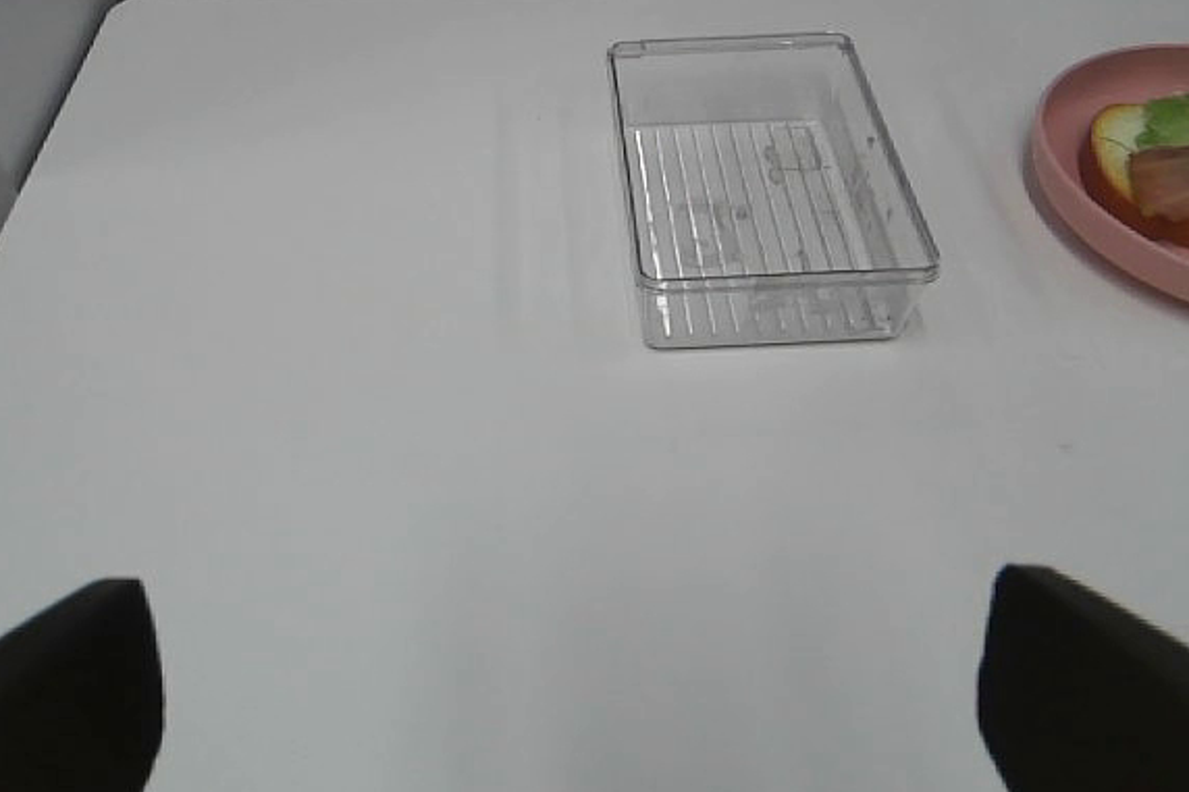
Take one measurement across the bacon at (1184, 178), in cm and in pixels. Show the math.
Real size ≈ 3.8 cm
Edge pixels: (1182, 145), (1188, 218)
Size in pixels = √((1188 - 1182)² + (218 - 145)²) = 73 px
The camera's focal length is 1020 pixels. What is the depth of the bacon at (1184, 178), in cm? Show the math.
Distance from the camera = focal length · real size / size in pixels = 1020 · 3.8 / 73 = 53.1 cm
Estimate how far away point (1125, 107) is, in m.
0.57
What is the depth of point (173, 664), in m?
0.38
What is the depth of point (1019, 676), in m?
0.11
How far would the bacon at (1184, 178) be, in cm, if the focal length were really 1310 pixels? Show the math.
Distance from the camera = focal length · real size / size in pixels = 1310 · 3.8 / 73 = 68.2 cm
